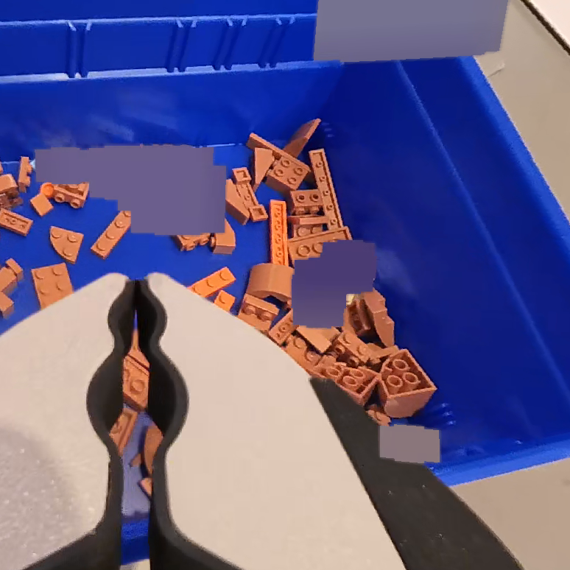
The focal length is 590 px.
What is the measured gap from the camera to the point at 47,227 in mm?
274

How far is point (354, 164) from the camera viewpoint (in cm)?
32.1

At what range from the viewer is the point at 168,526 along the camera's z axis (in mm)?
69

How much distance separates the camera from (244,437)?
3.34 inches

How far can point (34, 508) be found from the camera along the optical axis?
0.07 meters

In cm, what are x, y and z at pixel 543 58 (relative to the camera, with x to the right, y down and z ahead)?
(16.2, -15.1, 46.7)

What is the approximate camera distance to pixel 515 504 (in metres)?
0.30

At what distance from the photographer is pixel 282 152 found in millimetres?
338

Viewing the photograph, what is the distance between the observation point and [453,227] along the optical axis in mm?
272

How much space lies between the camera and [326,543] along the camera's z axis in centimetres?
7.2
